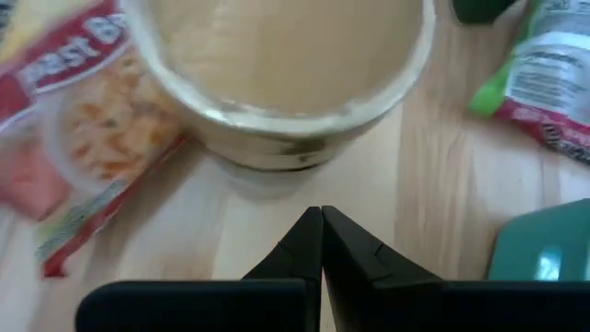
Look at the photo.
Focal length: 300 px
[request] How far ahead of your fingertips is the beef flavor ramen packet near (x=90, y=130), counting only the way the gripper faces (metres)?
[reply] 0.011
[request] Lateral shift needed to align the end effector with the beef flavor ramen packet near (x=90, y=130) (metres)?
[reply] left: 0.087
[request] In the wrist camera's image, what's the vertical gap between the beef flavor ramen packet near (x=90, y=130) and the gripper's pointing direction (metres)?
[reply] up: 0.031
